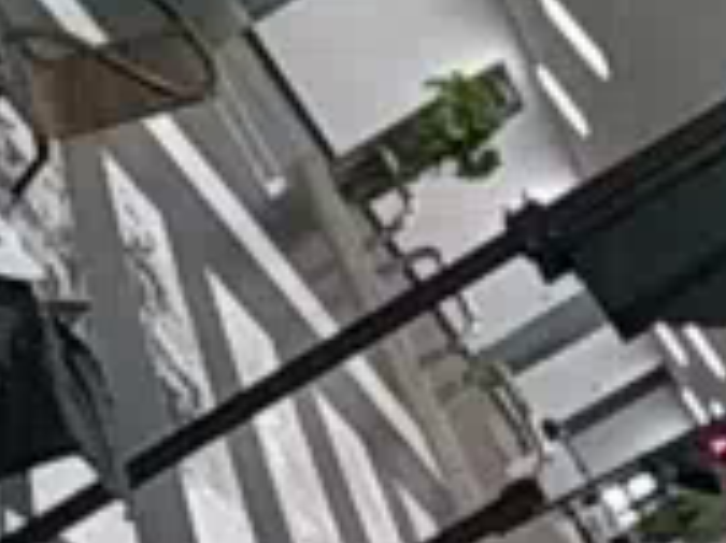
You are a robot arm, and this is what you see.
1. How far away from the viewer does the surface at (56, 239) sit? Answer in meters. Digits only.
3.50
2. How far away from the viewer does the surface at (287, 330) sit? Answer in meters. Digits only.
5.86
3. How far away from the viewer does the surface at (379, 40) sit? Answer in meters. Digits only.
8.06
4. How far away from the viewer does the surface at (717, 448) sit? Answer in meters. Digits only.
7.61
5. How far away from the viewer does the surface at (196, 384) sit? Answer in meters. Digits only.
3.95
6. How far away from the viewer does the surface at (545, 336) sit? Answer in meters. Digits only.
9.96
